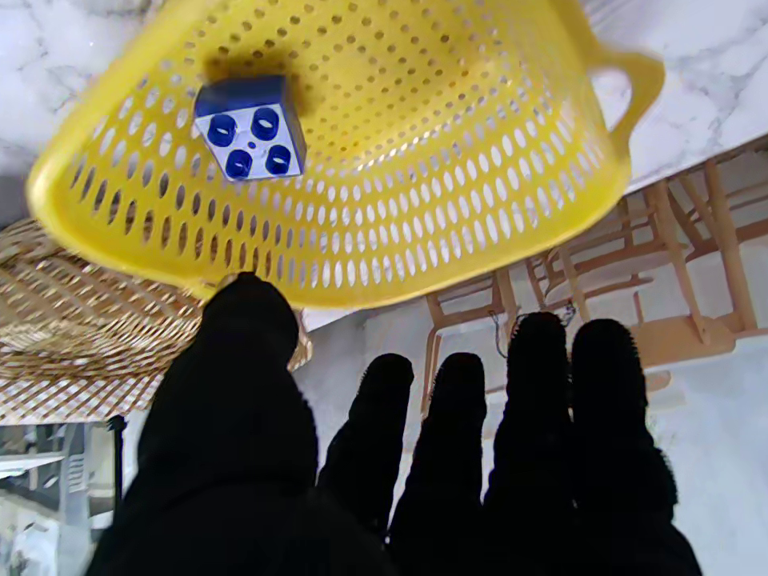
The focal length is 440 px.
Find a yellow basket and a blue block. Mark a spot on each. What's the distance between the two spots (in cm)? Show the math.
Yellow basket: pixel (466, 166), depth ≈ 21.0 cm
Blue block: pixel (246, 118), depth ≈ 15.5 cm
Difference across the image ≈ 8.4 cm
Depth difference = 21.0 - 15.5 = 5.5 cm
Total distance = √(difference across the image² + depth difference²) = √(8.4² + 5.5²) = 10.0 cm
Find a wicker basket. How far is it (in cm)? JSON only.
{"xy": [103, 337], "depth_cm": 37.2}
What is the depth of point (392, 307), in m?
0.770
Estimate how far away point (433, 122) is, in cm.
20.3
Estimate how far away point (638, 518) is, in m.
0.095
